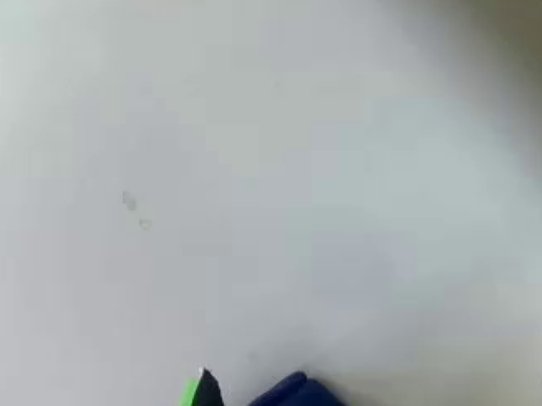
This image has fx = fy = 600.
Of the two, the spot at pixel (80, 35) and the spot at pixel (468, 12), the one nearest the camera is the spot at pixel (468, 12).
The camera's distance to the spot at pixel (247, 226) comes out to 26.0 cm.
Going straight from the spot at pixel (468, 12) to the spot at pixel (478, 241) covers 10.0 cm.
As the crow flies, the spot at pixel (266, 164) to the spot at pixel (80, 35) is 12.6 cm.
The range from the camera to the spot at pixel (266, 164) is 26.1 cm.
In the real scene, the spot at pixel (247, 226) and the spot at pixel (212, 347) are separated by 5.5 cm, point to point.
